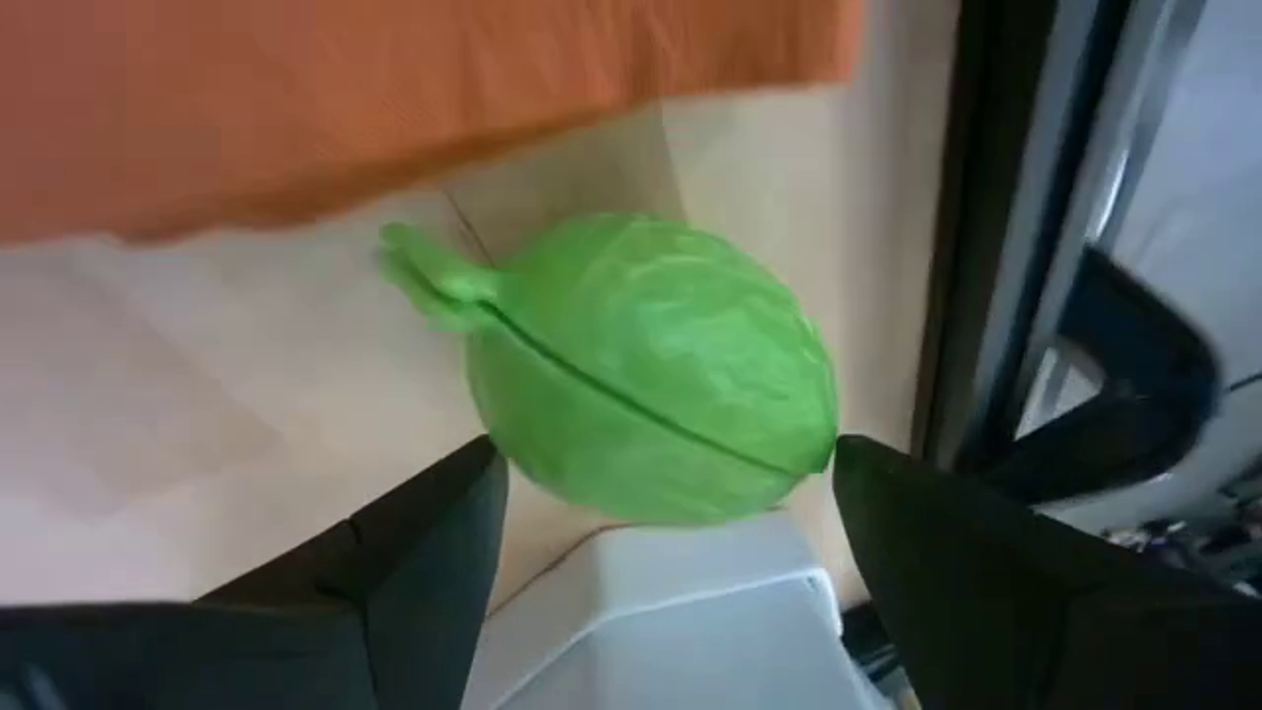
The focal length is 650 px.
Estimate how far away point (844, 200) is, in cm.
12.8
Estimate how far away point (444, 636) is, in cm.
7.7
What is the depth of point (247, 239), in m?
0.099
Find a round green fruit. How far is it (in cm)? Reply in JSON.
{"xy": [651, 375], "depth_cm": 8.8}
